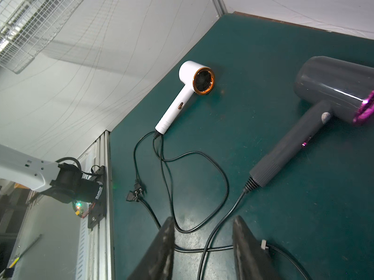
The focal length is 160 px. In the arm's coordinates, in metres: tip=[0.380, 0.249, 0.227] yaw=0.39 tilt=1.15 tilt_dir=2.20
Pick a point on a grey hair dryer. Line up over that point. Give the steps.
Grey hair dryer: pixel (335, 84)
Where the gripper would land: (266, 246)
Offset right in the picture ≈ 0.160 m
Offset up in the picture ≈ 0.193 m
Picture right, in the arm's axes = (cos(yaw), sin(yaw)) = (cos(0.39), sin(0.39)) = (0.925, 0.380)
Picture up, in the arm's axes = (-sin(yaw), cos(yaw)) = (-0.380, 0.925)
Move = offset right × picture right + offset up × picture up = 0.160 × (0.925, 0.380) + 0.193 × (-0.380, 0.925) = (0.075, 0.239) m
New position = tip + move = (0.380, 0.249) + (0.075, 0.239) = (0.455, 0.488) m
Distance to move = √(0.075² + 0.239²) = 0.250 m
Lined up before the move (within 0.02 m)? 0.250 ≥ 0.02, so no
